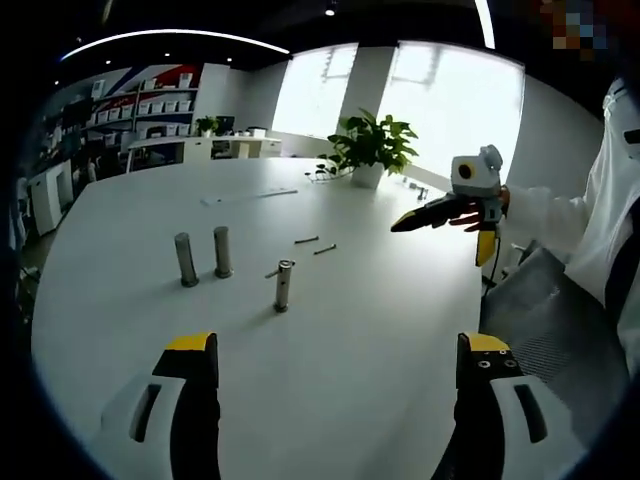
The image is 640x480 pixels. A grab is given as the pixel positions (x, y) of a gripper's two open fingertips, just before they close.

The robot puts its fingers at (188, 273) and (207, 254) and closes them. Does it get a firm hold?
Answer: No

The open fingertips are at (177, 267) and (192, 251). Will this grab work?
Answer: Yes

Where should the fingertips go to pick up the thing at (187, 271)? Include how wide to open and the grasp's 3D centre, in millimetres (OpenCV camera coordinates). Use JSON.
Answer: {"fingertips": [[173, 255], [197, 263]], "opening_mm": 40, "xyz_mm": [-179, 18, 207]}

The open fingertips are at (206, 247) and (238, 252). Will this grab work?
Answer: Yes

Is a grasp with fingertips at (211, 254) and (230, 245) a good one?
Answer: Yes

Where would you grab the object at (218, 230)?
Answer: [[206, 252], [237, 250]]

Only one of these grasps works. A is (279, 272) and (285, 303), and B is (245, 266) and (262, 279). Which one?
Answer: A

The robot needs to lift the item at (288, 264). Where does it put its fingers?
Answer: [[273, 279], [293, 294]]

